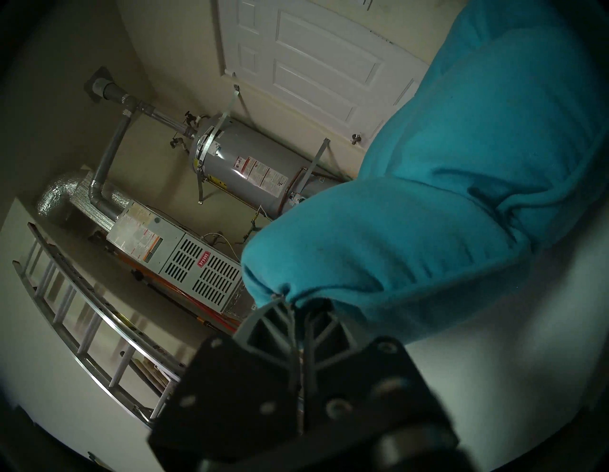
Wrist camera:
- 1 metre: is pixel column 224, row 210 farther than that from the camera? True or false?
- true
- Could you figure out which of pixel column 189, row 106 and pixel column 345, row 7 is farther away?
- As for pixel column 189, row 106 and pixel column 345, row 7, the farther away is pixel column 189, row 106.
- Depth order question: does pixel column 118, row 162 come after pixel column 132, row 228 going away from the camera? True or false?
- true
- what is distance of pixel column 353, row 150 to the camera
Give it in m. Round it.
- The distance between the lens and pixel column 353, row 150 is 1.8 metres.
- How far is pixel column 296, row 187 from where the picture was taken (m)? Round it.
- Measured from the camera, pixel column 296, row 187 is 1.9 metres away.
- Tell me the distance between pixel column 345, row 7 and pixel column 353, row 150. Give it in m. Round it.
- The segment joining pixel column 345, row 7 and pixel column 353, row 150 has a length of 1.0 metres.
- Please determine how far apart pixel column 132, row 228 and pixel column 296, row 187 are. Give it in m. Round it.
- Pixel column 132, row 228 and pixel column 296, row 187 sit about 1.3 metres from each other.
